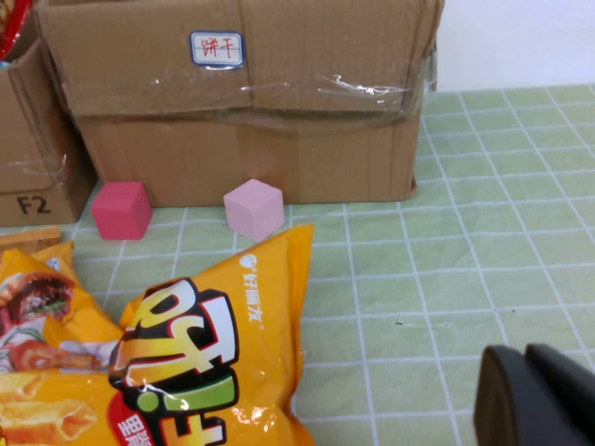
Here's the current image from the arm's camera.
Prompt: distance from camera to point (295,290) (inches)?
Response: It's roughly 13.5 in from the lens.

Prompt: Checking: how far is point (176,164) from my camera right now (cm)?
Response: I'd say 53.8 cm.

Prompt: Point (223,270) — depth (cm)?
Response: Around 34.1 cm.

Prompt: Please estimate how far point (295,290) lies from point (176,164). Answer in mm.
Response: They're about 246 mm apart.

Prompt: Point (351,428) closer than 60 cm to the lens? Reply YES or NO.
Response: YES

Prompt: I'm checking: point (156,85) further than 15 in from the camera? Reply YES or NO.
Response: YES

